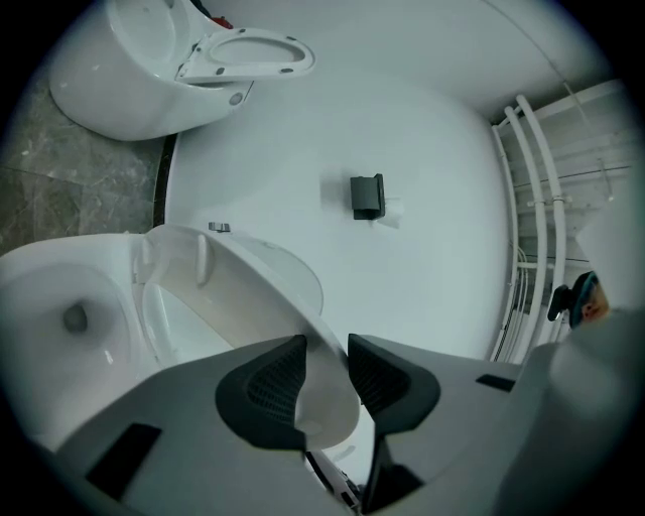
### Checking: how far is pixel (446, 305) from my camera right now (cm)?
Roughly 76.3cm.

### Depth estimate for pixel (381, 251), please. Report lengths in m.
Roughly 0.676m.

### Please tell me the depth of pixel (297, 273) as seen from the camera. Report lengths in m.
Roughly 0.371m.

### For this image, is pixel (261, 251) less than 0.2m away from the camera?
No.

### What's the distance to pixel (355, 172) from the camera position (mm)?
Roughly 633mm.

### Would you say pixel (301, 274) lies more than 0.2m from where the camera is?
Yes.

